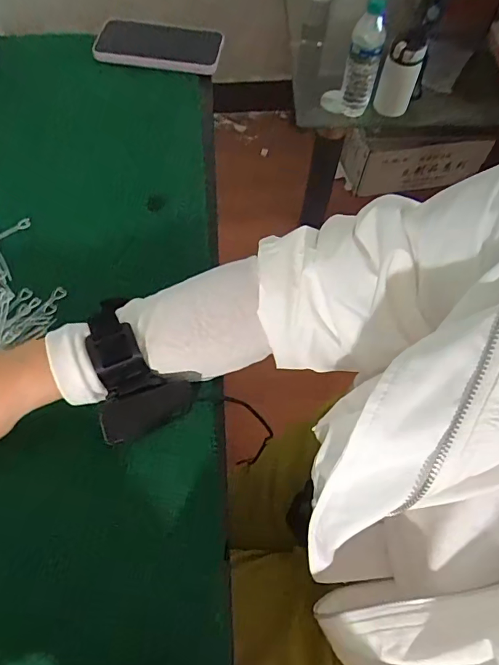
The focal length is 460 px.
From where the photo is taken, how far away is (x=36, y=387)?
325 mm

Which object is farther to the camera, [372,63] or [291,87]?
[291,87]

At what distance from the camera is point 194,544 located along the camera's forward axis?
335 millimetres

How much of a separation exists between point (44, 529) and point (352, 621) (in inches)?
8.84

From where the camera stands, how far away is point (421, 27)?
2.923ft

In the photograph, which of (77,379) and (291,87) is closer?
(77,379)

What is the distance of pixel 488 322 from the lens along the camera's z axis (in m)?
0.217

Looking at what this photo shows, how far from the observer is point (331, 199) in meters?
1.415

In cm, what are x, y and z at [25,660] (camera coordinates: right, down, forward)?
(-14.6, 21.4, 29.8)

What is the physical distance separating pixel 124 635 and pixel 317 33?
1.594 metres

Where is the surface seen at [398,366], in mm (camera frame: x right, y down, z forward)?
(76, 17, 233)

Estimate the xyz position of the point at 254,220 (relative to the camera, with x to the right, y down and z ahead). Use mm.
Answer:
(18, -382, 1554)

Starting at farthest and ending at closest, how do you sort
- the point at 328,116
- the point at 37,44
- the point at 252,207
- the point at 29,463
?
1. the point at 252,207
2. the point at 328,116
3. the point at 37,44
4. the point at 29,463

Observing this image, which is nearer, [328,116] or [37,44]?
[37,44]

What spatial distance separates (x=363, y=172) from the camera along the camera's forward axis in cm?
132.8

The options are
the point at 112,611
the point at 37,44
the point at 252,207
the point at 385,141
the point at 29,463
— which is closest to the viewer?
the point at 112,611

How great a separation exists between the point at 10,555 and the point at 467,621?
299 millimetres

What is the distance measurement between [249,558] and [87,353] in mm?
316

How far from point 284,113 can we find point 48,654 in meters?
1.559

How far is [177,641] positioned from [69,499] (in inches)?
4.84

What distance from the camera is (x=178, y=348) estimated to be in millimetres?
348

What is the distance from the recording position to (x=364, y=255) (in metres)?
0.322

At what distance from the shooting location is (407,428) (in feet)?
0.741
